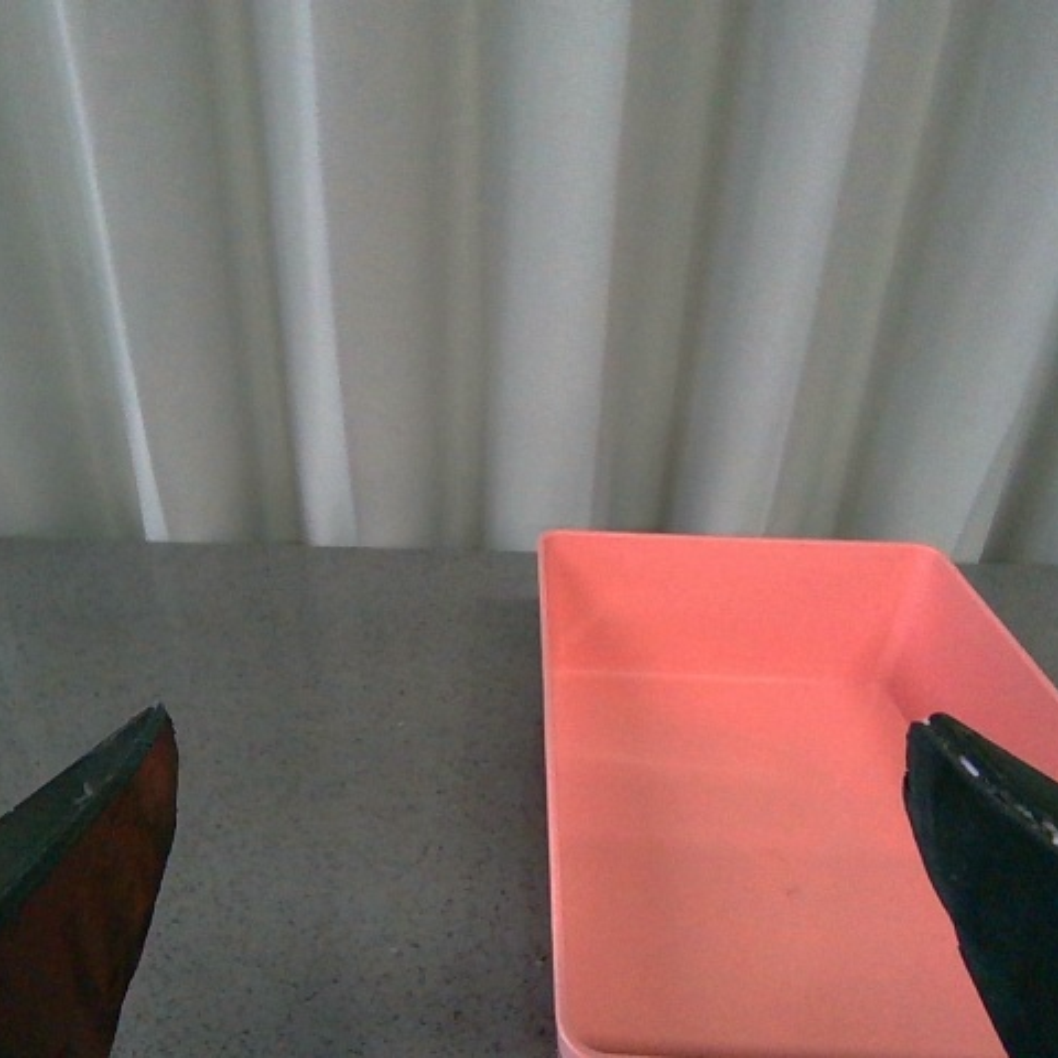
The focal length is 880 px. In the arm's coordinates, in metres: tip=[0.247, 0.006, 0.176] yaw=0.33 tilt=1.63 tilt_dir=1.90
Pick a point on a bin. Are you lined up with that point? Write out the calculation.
Bin: pixel (741, 796)
Going straight down, the gripper lands: below the picture
Offset right in the picture ~ 0.146 m
Offset up in the picture ~ 0.296 m
Picture right, in the arm's axes = (cos(yaw), sin(yaw)) = (cos(0.33), sin(0.33)) = (0.946, 0.324)
Picture up, in the arm's axes = (-sin(yaw), cos(yaw)) = (-0.324, 0.946)
Move = offset right * picture right + offset up * picture up = 0.146 * (0.946, 0.324) + 0.296 * (-0.324, 0.946) = (0.042, 0.327) m
New position = tip + move = (0.247, 0.006) + (0.042, 0.327) = (0.289, 0.333) m
Distance to move = sqrt(0.042**2 + 0.327**2) = 0.330 m
Lined up (within 0.02 m)? 0.330 >= 0.02, so no
